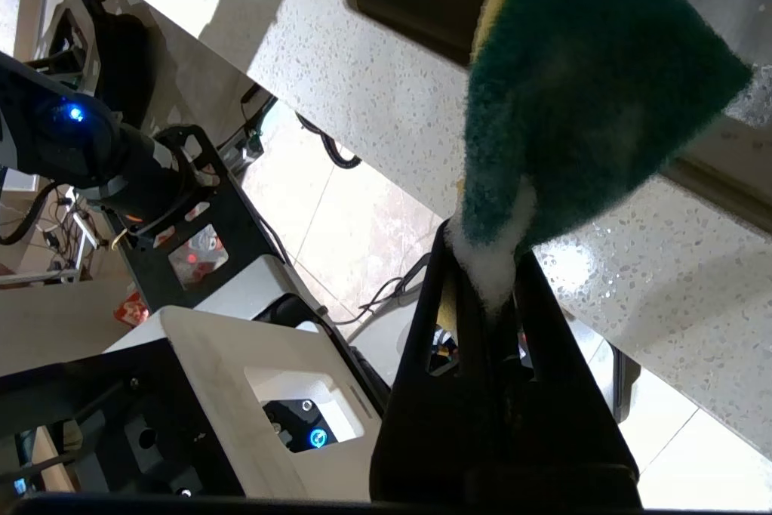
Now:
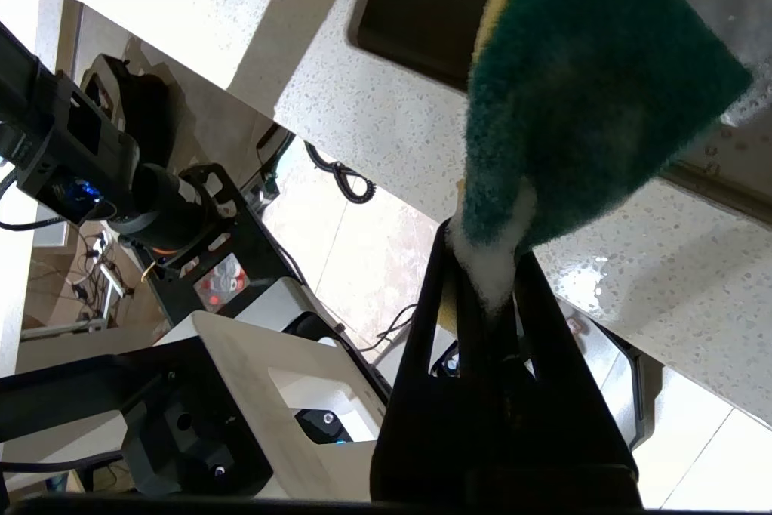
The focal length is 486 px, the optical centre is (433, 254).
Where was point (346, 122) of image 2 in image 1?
[339, 94]
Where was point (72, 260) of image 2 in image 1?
[42, 207]
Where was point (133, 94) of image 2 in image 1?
[109, 34]
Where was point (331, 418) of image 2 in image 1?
[310, 406]
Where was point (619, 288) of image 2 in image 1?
[627, 302]
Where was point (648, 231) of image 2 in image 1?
[666, 245]
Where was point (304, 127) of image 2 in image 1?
[293, 96]
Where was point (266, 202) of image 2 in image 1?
[249, 160]
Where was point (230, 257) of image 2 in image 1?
[208, 228]
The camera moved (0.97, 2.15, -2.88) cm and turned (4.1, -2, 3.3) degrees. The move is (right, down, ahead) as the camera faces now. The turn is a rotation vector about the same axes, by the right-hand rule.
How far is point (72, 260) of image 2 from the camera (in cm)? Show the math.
In image 1: (42, 207)
Lens distortion: small
Corrected for the turn = (42, 207) rotated by (-4.1, 2, -3.3) degrees = (69, 264)
Disparity in y = 264 - 260 = 4 px, too small to triangulate
Estimated depth ≈ 311.7 cm
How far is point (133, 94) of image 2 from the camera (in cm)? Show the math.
In image 1: (109, 34)
Lens distortion: small
Corrected for the turn = (109, 34) rotated by (-4.1, 2, -3.3) degrees = (131, 96)
Disparity in x = 131 - 133 = -2 px, too small to triangulate
Estimated depth ≈ 202.8 cm
